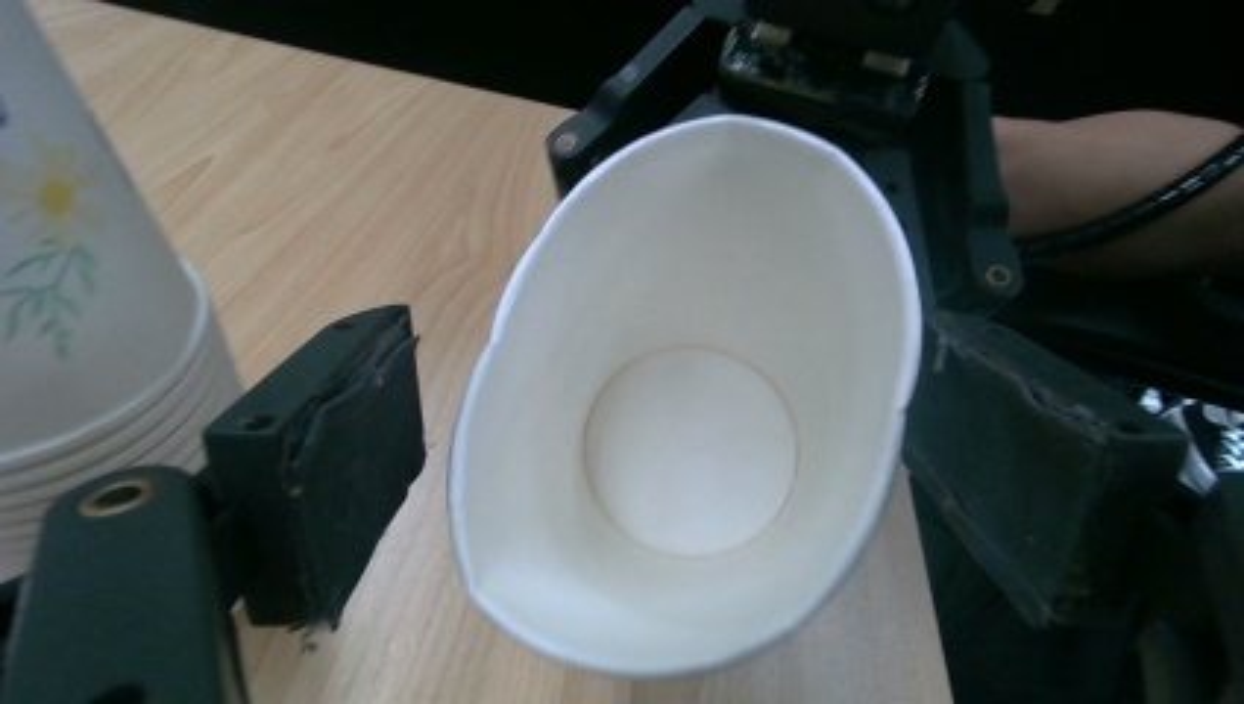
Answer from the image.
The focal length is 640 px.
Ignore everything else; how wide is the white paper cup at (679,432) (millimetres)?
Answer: 70 millimetres
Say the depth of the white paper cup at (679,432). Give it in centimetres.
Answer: 13.6 centimetres
